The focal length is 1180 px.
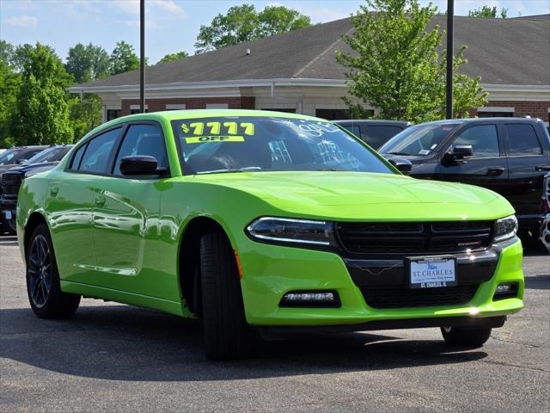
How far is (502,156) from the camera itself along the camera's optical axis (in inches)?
647

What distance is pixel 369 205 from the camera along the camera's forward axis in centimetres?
686

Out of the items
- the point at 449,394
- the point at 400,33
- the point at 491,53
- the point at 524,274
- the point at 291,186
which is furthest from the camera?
the point at 491,53

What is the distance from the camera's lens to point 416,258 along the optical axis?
22.3 feet

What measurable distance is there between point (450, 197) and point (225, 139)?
5.53 ft

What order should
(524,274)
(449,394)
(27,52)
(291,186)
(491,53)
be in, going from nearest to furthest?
(449,394)
(291,186)
(524,274)
(491,53)
(27,52)

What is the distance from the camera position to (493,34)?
136ft

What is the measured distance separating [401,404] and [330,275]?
107 centimetres

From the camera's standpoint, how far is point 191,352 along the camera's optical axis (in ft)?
24.8

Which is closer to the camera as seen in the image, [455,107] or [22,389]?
[22,389]

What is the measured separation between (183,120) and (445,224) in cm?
221

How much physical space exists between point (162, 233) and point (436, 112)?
2653cm

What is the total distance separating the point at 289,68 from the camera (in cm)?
3566

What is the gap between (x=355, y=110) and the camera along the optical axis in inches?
1336

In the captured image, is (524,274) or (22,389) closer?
(22,389)

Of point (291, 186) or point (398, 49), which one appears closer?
point (291, 186)

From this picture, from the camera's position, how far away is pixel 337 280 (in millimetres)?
6656

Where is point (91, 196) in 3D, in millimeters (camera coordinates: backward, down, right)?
(-8727, -73, -1361)

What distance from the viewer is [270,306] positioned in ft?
21.9

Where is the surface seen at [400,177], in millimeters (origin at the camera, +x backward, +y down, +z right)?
(-8102, -198, 867)

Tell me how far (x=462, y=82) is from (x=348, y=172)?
88.6 feet

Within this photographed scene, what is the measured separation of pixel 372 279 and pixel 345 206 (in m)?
0.45

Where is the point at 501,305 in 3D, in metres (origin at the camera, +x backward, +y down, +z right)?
(-7.20, 0.61, 1.39)
